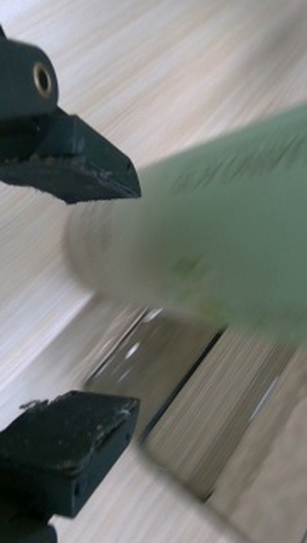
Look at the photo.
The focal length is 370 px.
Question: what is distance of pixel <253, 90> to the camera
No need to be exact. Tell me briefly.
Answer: Roughly 12 in from the viewpoint.

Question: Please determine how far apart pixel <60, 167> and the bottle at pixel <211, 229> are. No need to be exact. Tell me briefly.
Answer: ~3 in

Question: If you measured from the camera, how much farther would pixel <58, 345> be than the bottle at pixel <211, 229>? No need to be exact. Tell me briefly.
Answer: Something like 4 in.

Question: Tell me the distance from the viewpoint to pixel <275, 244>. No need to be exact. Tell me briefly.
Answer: Looks like 4 in.

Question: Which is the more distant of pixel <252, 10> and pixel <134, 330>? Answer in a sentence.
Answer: I'd go with pixel <252, 10>.

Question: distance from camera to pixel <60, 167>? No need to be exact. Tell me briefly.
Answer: Approximately 3 in.

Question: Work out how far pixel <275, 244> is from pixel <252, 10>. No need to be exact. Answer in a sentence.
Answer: My estimate is 11 in.

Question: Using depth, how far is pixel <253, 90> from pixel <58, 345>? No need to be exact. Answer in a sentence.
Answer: I get 10 in.

